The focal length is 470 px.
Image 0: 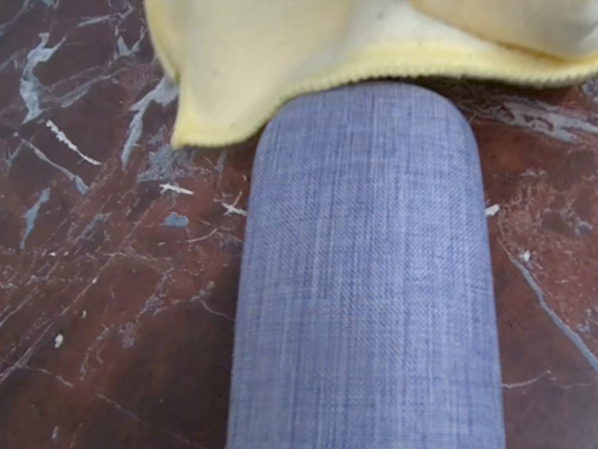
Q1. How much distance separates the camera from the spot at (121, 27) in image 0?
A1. 21.6 centimeters.

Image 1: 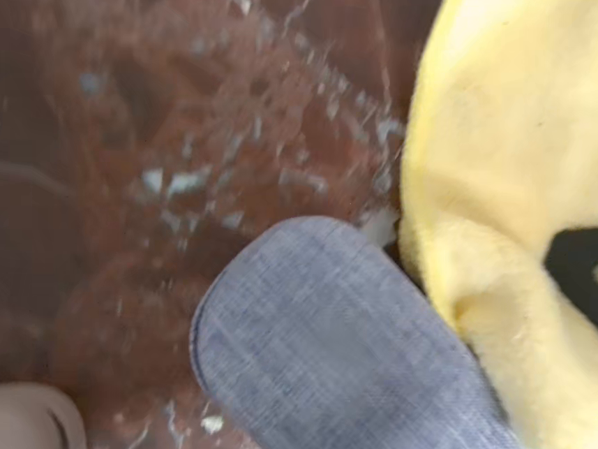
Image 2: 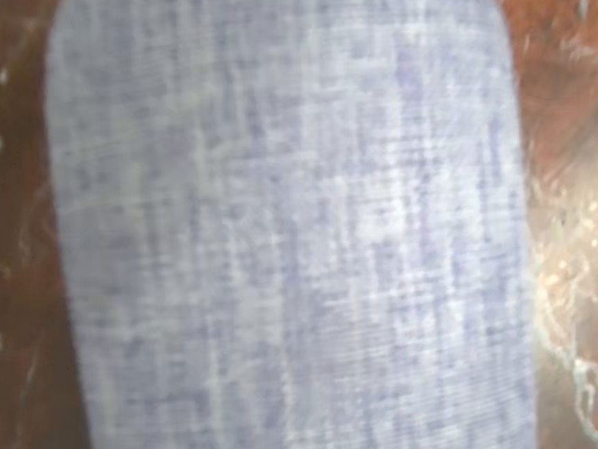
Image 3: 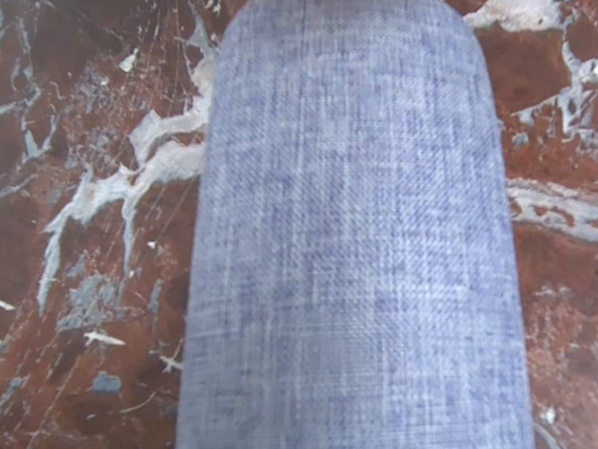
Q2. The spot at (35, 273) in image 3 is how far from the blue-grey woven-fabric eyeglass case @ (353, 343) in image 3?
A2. 11.8 centimeters.

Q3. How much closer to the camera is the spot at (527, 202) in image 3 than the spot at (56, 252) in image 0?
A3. 5.8 centimeters.

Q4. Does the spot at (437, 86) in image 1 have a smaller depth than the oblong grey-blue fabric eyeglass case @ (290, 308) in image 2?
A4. Nope.

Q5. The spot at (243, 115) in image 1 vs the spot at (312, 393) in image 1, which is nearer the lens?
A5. The spot at (312, 393) in image 1.

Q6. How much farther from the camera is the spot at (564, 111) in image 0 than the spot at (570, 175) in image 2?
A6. 6.3 centimeters.

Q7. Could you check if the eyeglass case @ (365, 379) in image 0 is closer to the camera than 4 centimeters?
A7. Nope.

